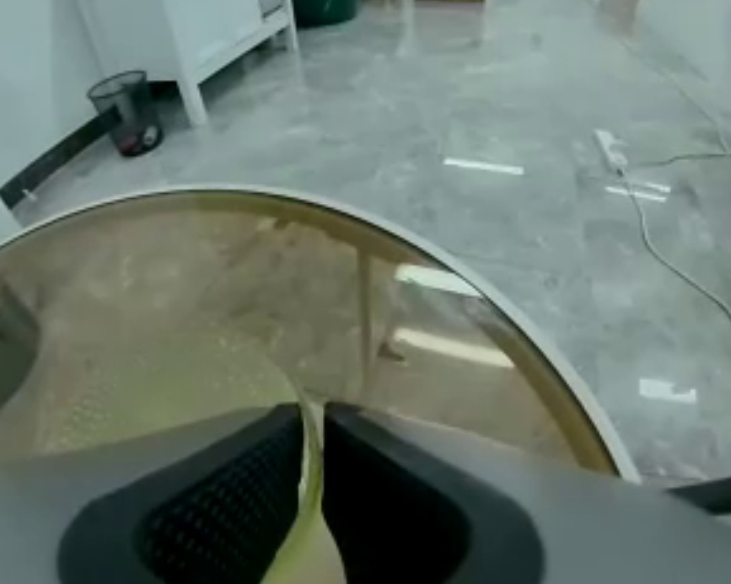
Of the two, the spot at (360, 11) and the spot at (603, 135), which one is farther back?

spot at (360, 11)

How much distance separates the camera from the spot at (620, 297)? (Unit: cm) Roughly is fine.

77

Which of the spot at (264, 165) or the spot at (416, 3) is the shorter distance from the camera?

spot at (264, 165)

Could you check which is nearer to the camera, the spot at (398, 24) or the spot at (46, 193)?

spot at (46, 193)

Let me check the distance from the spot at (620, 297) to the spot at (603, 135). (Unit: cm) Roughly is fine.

70

